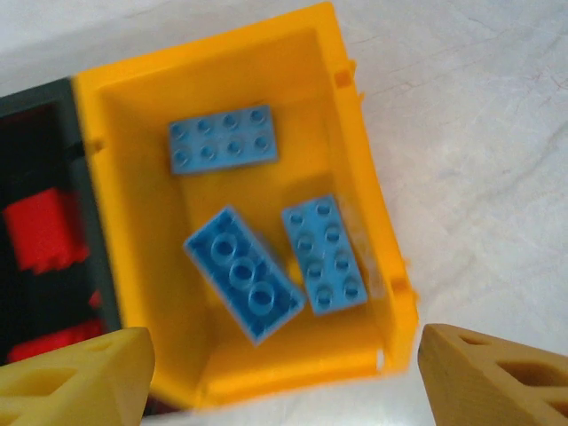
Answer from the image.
Tell me if the yellow-orange bin near (351, 133) is nearer to the camera than 30 cm. True or false?
True.
Between the yellow-orange bin near (351, 133) and the surface at (251, 43), how far is it (centimeters)? Reply in plain English.
Looks like 5.8 cm.
How far is the surface at (133, 79) away from the surface at (13, 111) (centimeters)? Reply in plain English.
~5.9 cm
Depth to the surface at (358, 17), please. [centimeters] Reply in plain English.
About 22.1 cm from the camera.
Is the surface at (251, 43) in front of the surface at (493, 73), as seen from the camera? True or false?
True.
